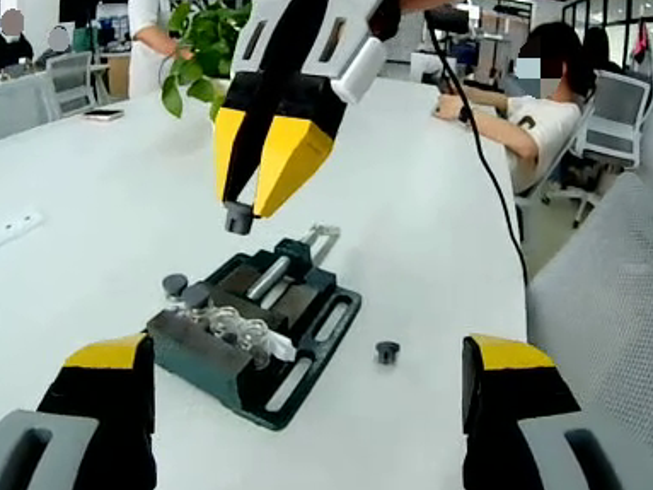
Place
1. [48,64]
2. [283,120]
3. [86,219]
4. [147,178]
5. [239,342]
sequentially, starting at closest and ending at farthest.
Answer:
[283,120]
[239,342]
[86,219]
[147,178]
[48,64]

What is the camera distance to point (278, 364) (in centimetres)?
24.7

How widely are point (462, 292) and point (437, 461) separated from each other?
0.190 metres

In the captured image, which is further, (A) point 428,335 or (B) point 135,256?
(B) point 135,256

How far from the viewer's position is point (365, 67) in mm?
155

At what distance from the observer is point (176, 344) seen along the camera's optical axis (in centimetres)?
22.3

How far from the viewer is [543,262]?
5.600ft

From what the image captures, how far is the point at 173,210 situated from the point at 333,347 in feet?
0.991

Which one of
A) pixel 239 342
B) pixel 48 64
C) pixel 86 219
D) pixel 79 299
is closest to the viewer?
pixel 239 342

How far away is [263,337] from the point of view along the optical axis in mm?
229

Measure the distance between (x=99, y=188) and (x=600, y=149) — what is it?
251.0cm

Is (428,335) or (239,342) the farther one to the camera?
(428,335)

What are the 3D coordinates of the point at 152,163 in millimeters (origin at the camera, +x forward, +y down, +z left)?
(597, -144, 320)

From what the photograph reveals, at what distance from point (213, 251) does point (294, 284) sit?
12.6 centimetres

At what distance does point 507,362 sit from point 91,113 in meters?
1.235

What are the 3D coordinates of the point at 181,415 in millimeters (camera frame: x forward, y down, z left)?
(219, 124, 97)

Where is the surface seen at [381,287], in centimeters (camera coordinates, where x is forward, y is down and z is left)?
(35.8, 4.3, -5.4)

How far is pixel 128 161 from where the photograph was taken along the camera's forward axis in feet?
1.955

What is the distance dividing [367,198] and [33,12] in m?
5.717

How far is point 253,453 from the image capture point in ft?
0.669

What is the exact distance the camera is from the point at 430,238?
0.440m

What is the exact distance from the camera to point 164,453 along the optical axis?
0.628ft

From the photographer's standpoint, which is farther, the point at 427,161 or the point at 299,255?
the point at 427,161
